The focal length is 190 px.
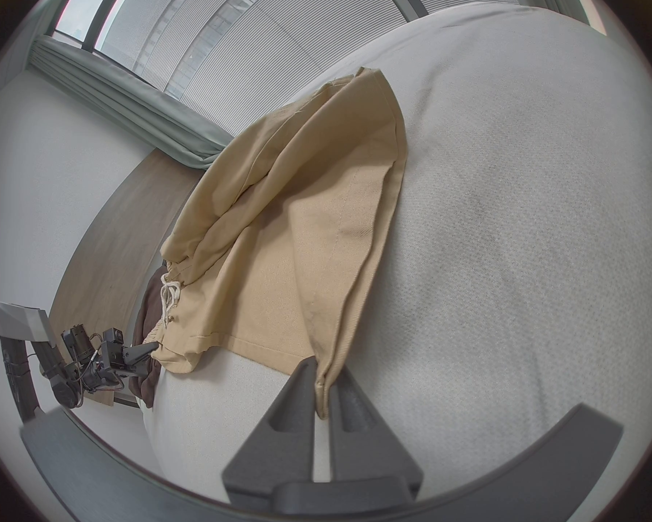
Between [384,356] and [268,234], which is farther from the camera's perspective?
[268,234]

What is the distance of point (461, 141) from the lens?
79mm

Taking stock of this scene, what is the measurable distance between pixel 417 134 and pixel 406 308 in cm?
11.0

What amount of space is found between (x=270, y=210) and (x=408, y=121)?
0.138 m

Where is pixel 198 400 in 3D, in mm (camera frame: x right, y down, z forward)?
(-126, 140, 137)

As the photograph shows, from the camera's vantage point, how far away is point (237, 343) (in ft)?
0.432

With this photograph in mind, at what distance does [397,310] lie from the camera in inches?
2.81

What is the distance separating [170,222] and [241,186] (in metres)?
1.086

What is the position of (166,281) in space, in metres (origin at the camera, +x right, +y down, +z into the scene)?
(-0.326, 0.042, 0.310)

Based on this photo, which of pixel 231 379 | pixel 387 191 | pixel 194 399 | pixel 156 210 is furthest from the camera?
pixel 156 210

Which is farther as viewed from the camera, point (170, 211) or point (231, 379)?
point (170, 211)

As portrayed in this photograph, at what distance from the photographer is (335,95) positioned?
9.0 cm

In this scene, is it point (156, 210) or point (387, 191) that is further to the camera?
point (156, 210)

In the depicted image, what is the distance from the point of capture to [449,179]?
0.254ft

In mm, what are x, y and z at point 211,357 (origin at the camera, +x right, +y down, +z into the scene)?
(-109, 93, 151)

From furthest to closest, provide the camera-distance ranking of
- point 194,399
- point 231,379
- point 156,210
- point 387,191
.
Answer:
point 156,210 > point 194,399 > point 231,379 > point 387,191

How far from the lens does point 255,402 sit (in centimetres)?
9.6

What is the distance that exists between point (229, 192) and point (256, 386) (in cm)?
16.9

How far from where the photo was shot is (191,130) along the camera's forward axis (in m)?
0.849

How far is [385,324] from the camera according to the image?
0.236 ft

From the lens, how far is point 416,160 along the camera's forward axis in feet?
0.311

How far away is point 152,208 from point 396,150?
4.111 feet

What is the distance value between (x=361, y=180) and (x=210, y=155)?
1371 mm
